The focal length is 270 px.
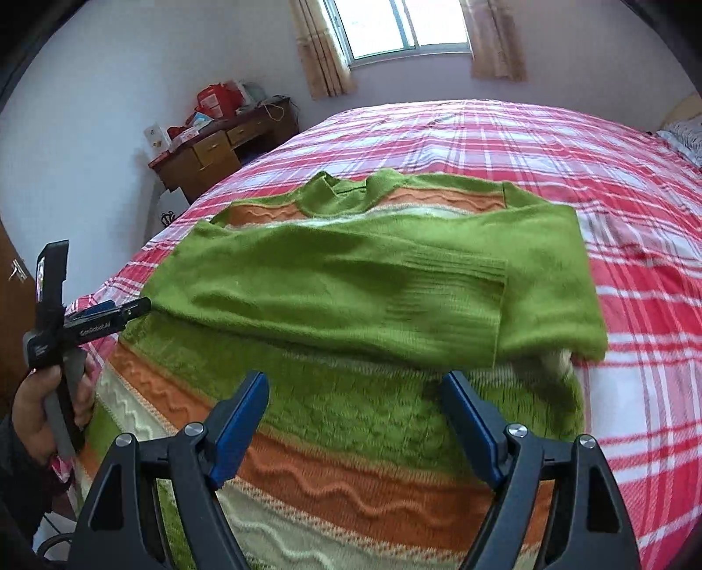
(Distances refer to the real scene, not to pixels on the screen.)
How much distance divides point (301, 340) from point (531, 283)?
0.14m

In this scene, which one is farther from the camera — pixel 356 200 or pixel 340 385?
pixel 356 200

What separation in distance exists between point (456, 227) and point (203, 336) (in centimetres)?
21.0

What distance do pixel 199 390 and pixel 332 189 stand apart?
0.26m

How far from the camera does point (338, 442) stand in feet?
0.36

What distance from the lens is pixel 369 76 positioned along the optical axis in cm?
152.5

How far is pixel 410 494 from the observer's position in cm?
8.7

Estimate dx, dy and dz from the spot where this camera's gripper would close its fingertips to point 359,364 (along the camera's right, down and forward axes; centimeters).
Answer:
(0.1, -0.4, 0.9)

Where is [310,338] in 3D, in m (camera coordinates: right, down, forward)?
(-0.024, 0.020, 0.149)

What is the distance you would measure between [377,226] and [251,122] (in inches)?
79.81

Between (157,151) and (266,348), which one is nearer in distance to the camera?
(266,348)

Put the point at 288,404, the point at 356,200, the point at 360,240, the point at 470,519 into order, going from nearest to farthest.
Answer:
the point at 470,519, the point at 288,404, the point at 360,240, the point at 356,200

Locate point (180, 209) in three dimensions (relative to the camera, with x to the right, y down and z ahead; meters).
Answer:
(-1.243, -0.660, 1.565)

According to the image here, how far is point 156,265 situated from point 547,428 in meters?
0.48

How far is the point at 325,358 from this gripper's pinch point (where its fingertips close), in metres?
0.03

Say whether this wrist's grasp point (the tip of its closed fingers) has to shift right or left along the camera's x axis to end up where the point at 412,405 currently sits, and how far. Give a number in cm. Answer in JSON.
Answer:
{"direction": "right", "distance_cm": 2.5}

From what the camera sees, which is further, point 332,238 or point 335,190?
point 335,190

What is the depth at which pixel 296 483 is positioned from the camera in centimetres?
10.1

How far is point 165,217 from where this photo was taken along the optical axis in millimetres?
1567

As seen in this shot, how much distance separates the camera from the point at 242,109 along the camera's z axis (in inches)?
66.04

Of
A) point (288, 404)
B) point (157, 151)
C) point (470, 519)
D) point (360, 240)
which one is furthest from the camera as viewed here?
point (157, 151)

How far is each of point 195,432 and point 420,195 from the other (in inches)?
9.97

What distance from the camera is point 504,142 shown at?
0.35 m

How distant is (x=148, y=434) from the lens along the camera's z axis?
0.13m

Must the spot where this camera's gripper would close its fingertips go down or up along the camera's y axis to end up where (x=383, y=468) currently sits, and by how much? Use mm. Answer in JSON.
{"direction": "down", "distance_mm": 33}

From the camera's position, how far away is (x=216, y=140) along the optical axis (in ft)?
4.45

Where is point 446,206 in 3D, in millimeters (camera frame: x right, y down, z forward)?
(82, -85, 220)
